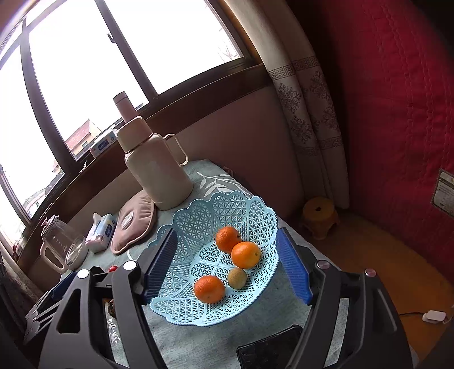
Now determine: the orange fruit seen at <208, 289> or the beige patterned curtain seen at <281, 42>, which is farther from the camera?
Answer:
The beige patterned curtain
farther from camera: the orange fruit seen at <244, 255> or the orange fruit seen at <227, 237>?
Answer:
The orange fruit seen at <227, 237>
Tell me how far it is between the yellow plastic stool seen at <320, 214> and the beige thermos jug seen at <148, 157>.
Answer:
Approximately 91 centimetres
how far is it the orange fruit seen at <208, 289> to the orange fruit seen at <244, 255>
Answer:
Approximately 6 centimetres
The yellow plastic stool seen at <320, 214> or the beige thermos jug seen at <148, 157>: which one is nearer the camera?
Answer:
The beige thermos jug
